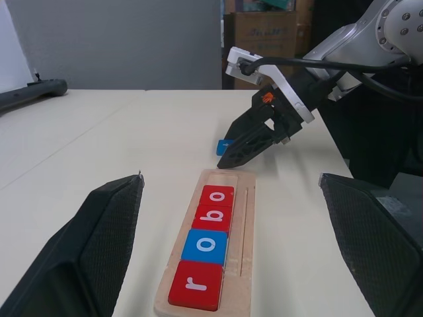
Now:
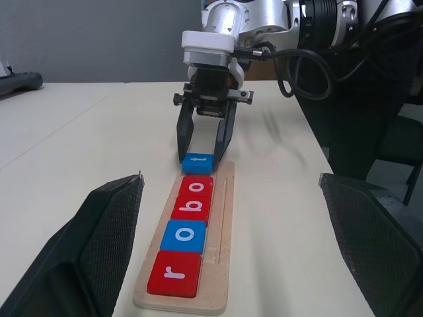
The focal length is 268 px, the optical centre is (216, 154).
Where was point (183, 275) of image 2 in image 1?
[205, 287]
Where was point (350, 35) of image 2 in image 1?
moved
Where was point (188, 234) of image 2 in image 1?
[209, 244]
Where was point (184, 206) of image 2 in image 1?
[205, 215]
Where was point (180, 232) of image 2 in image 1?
[201, 242]
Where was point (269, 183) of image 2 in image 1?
[291, 195]
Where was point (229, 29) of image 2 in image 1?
moved
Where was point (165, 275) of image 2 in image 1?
[187, 285]
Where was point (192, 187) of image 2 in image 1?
[212, 196]
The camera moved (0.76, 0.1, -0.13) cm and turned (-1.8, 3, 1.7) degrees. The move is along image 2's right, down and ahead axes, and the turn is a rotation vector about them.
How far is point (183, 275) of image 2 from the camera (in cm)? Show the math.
Match in image 1: (205, 287)
Lens distortion: small
Corrected for the turn = (205, 287) rotated by (1.8, -3, -1.7) degrees = (195, 278)
Shift in x = 195 − 183 = 12 px
Pixels from centre = 195 − 216 = -21 px
Depth = (focal length × move right − pixels from centre × move ahead) ÷ shift = (268 × 0.76 − (-21) × (-0.13)) ÷ 12 = (203.68 − 2.73) ÷ 12 = 200.95 ÷ 12 = 16.7 cm
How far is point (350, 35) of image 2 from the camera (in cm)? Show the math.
Match in image 1: it moved, so can't triangulate
Estimated depth ≈ 31.8 cm
